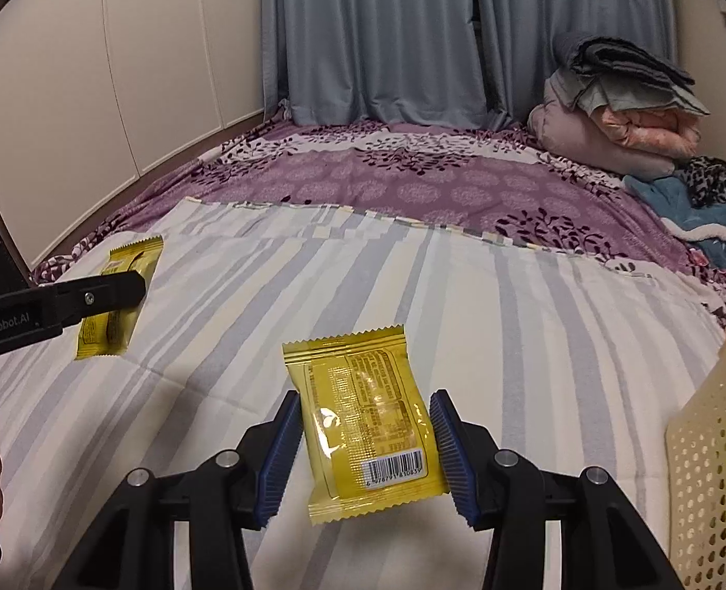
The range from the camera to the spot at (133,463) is 17.3 cm.
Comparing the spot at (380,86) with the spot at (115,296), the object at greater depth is the spot at (380,86).
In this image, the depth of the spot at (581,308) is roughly 28.8 cm.
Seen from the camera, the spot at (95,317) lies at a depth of 13.1 cm.
